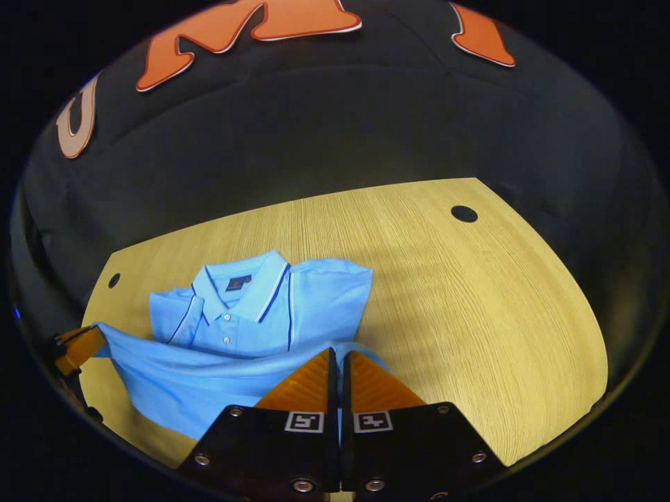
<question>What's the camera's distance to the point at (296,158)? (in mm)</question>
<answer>348 millimetres</answer>
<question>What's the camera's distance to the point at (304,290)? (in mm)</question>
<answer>271 millimetres</answer>
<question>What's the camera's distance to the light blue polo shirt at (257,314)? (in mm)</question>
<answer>254 millimetres</answer>
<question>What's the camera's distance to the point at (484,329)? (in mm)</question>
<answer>201 millimetres</answer>
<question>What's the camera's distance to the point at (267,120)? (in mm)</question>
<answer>278 millimetres</answer>
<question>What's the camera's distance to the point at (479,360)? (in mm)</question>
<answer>177 millimetres</answer>
